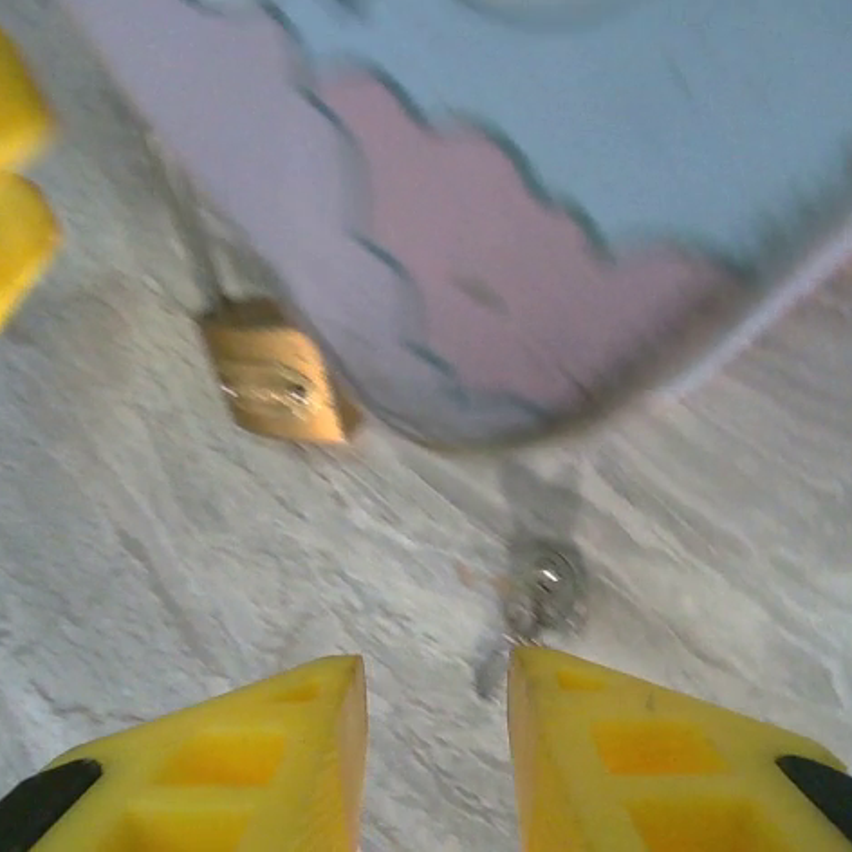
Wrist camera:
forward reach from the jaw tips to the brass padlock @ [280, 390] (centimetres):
5.9
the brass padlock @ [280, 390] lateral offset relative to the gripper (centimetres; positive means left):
3.0
